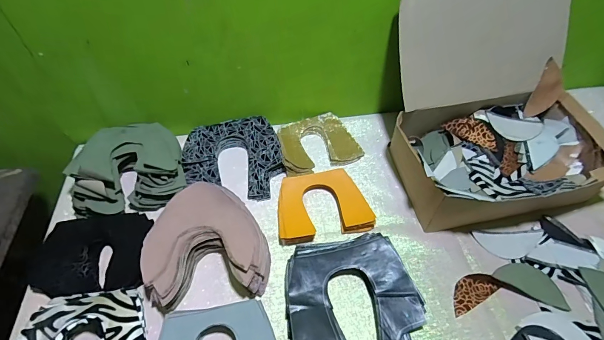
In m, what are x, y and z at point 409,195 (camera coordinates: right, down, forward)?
(0.195, 0.046, 0.613)

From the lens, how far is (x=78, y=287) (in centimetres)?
50.7

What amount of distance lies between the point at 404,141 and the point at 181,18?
414 mm

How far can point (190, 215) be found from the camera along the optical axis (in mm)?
539

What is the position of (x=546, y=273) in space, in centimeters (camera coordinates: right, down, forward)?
(38.3, 16.1, 52.9)

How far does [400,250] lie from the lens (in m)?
0.554

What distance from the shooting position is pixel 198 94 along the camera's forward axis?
2.149ft

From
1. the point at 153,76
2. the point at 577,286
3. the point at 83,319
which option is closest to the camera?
the point at 83,319

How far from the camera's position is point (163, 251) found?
1.653 feet

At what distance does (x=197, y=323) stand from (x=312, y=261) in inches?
7.14

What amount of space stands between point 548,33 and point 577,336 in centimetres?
49.1

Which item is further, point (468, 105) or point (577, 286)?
point (468, 105)

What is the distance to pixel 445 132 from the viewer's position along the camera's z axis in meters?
0.665

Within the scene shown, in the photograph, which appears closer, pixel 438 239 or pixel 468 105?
pixel 438 239

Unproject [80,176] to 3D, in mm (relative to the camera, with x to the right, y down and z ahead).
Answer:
(-362, 10, 551)

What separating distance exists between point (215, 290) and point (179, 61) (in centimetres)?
38.9

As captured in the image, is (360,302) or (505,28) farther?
(505,28)

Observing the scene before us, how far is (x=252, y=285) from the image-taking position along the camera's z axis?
0.487 m

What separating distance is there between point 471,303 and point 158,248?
0.473 metres

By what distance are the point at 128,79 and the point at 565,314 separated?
0.792 metres

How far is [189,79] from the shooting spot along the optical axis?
623 millimetres

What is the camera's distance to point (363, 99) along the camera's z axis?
2.380ft

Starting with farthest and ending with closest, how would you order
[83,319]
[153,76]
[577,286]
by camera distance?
[153,76], [577,286], [83,319]
